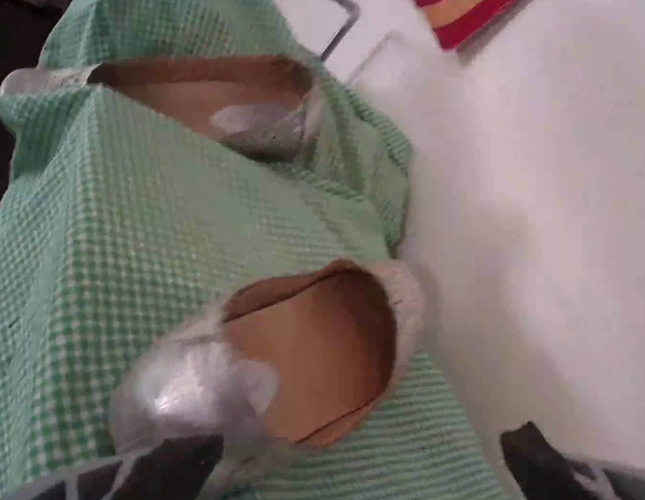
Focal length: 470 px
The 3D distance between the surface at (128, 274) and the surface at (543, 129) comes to 39 cm.
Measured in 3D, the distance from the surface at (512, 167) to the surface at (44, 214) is 39 cm.
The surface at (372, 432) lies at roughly 26 cm from the camera.
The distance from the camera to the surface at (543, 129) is 43 cm.
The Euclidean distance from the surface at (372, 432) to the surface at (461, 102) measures 39 cm.
